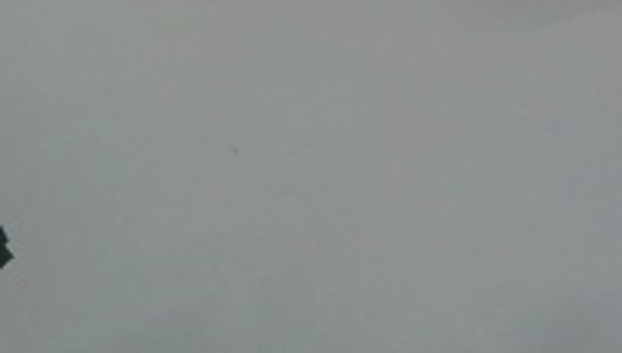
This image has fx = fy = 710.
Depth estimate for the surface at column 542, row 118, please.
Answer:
9.7 inches.
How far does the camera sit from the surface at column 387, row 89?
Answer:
10.2 inches.
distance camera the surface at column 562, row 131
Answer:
9.5 inches.
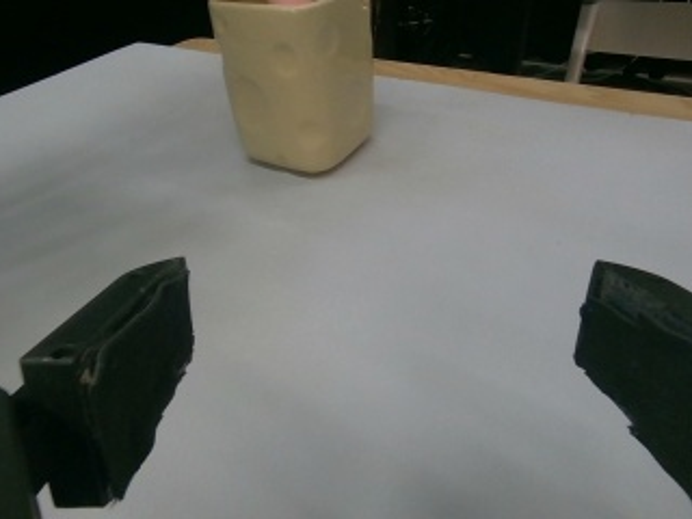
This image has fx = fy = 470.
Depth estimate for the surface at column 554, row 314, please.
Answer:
8.6 inches.
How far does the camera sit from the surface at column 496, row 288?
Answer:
9.3 inches.
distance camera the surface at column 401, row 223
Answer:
11.0 inches.
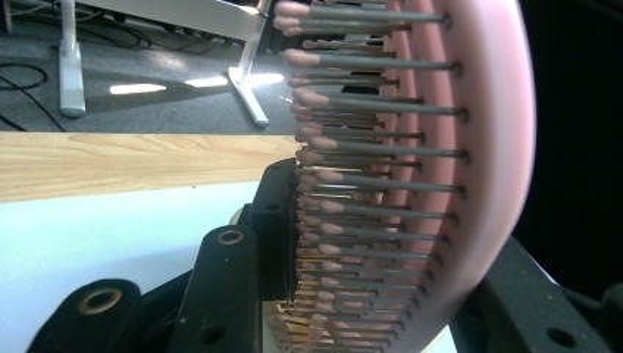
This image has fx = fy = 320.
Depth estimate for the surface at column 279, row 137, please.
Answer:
16.9 inches.
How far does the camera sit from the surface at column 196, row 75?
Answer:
63.4 inches.
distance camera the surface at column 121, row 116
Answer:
47.3 inches.
